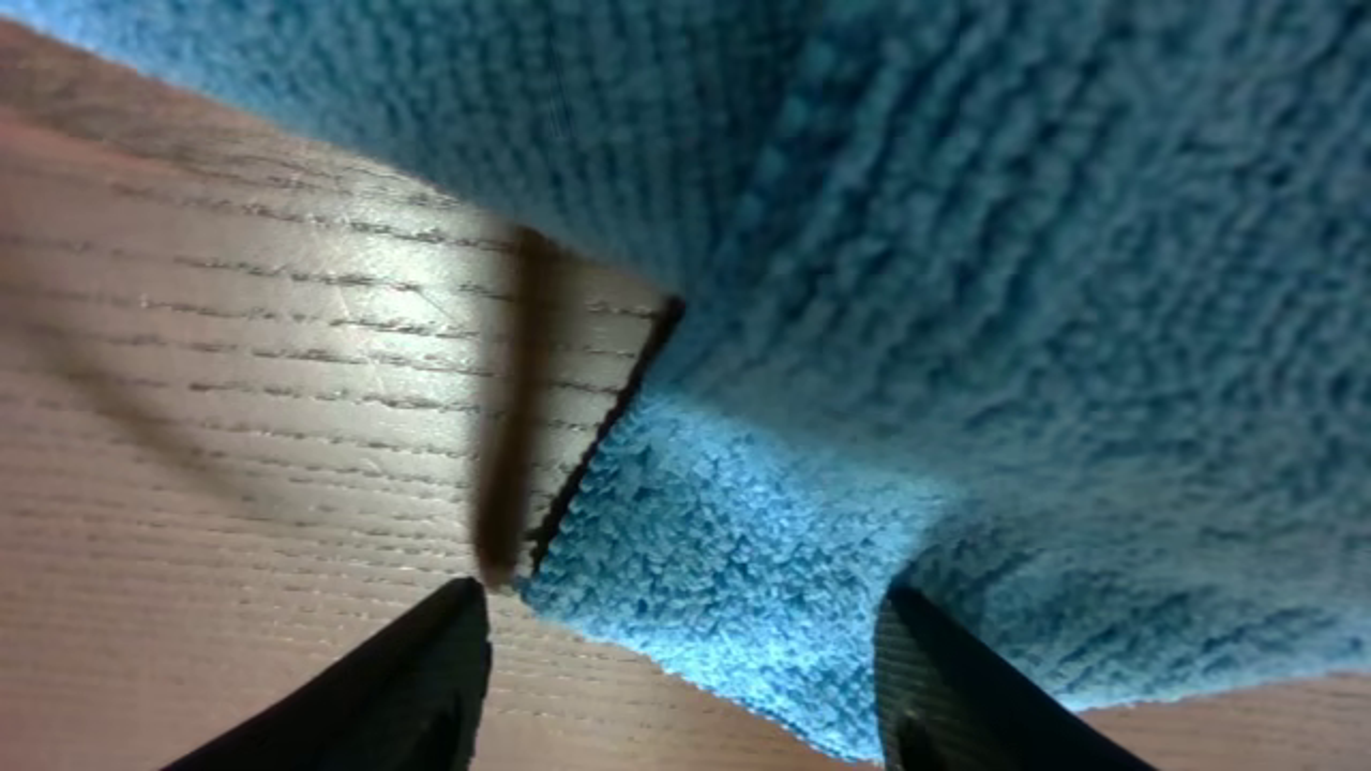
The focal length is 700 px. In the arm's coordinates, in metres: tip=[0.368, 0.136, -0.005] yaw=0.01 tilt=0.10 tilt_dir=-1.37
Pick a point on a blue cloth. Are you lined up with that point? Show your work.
Blue cloth: pixel (992, 210)
Going straight down, the gripper lands at: (677, 609)
Offset right in the image ≈ 0.028 m
Offset up in the image ≈ 0.061 m
Image right, in the arm's axes = (cos(yaw), sin(yaw)) = (cos(0.01), sin(0.01)) = (1.000, 0.010)
Image up, in the arm's axes = (-sin(yaw), cos(yaw)) = (-0.010, 1.000)
Move = offset right × image right + offset up × image up = 0.028 × (1.000, 0.010) + 0.061 × (-0.010, 1.000) = (0.027, 0.061) m
New position = tip + move = (0.368, 0.136) + (0.027, 0.061) = (0.395, 0.197) m
Length of the move = √(0.027² + 0.061²) = 0.067 m
Lined up (within 0.02 m)? 0.067 ≥ 0.02, so no
